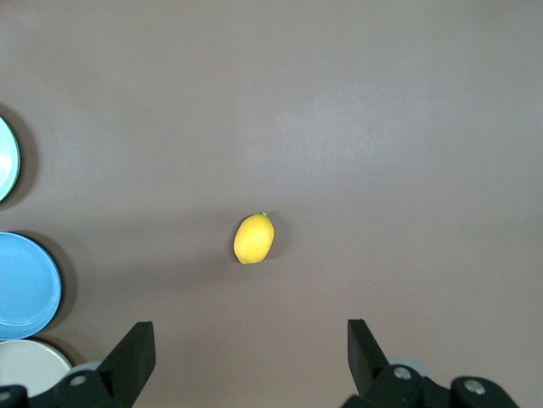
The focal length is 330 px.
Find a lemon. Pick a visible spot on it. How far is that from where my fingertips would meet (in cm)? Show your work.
Where the fingertips would meet: at (252, 325), depth ~ 16.4 cm
Lemon: at (253, 240), depth ~ 52.6 cm
Forward = object depth - fingertip depth = 52.6 - 16.4 = 36.2 cm
Right of the fingertips ~ -2.2 cm
Down from the fingertips ~ -0.4 cm
Straight-line distance = sqrt(forward**2 + right**2 + down**2) = sqrt(36.2**2 + (-2.2)**2 + (-0.4)**2) = 36.3 cm
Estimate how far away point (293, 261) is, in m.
0.596
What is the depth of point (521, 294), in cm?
59.9
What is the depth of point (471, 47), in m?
0.550
